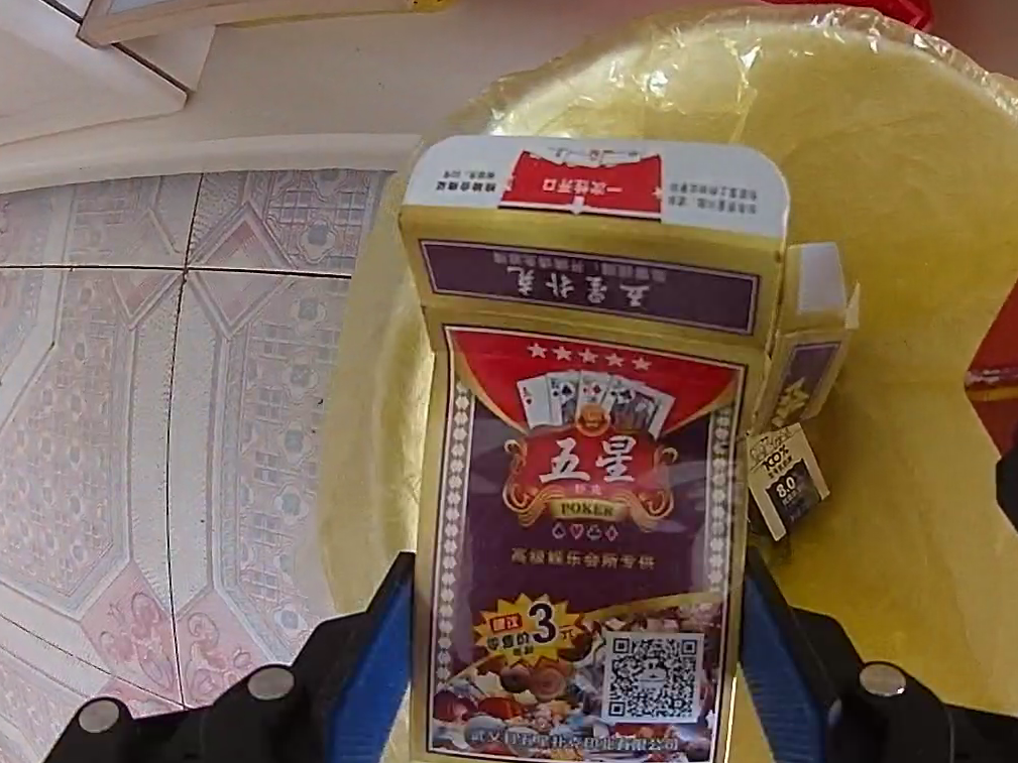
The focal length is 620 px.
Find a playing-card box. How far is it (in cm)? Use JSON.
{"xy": [596, 287], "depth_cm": 8.9}
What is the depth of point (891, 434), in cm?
31.1
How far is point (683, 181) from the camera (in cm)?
8.0
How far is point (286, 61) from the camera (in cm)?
31.4
